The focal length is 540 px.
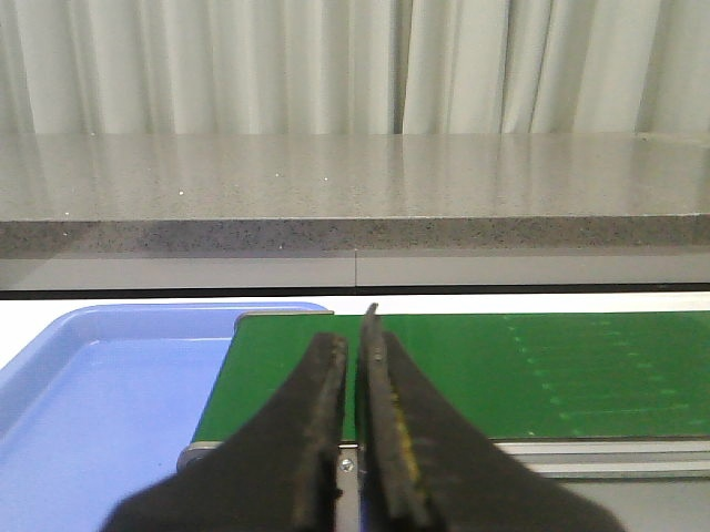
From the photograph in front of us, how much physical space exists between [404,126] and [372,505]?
1.005m

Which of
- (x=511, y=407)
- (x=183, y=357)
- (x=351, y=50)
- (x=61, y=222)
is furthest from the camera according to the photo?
(x=351, y=50)

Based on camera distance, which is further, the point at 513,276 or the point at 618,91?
the point at 618,91

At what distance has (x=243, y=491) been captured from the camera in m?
0.062

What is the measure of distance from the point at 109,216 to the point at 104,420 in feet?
0.851

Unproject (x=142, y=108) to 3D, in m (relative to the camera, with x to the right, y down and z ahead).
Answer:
(-0.399, -0.249, 1.023)

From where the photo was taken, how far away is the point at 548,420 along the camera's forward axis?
31.4 centimetres

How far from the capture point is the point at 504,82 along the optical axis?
3.385 ft

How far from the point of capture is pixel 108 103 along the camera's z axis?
101.9 cm

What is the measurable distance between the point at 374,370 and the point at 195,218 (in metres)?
0.530

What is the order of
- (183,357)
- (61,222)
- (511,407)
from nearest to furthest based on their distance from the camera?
(511,407) < (183,357) < (61,222)

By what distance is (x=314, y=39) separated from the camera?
983 mm

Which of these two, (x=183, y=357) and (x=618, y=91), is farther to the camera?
(x=618, y=91)

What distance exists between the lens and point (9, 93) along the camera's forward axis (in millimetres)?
1008

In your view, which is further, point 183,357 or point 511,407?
point 183,357

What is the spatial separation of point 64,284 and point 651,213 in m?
0.661

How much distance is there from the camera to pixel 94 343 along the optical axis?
1.714 feet

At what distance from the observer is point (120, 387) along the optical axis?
456mm

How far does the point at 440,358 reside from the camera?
377 millimetres

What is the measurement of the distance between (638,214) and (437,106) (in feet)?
1.710

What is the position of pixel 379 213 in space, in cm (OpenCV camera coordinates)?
(2.7, -3.1, 60.9)

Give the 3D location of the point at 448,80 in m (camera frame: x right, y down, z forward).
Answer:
(0.172, -0.299, 1.013)

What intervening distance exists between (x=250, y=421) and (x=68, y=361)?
1.586 ft
